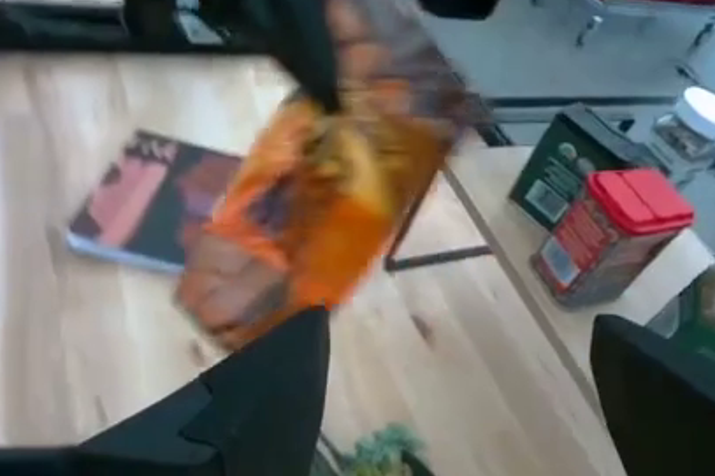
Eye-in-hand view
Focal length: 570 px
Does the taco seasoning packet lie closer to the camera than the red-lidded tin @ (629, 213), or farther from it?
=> Closer
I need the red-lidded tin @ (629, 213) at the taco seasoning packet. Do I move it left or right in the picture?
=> Left
